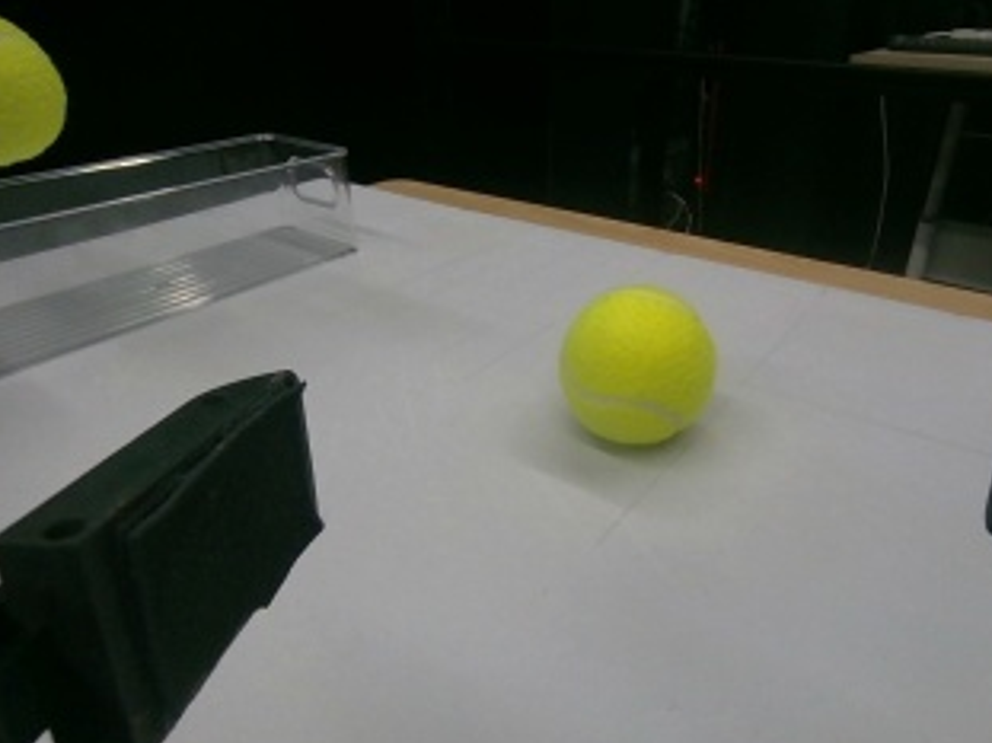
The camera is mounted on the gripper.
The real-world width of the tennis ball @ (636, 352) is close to 6 cm.
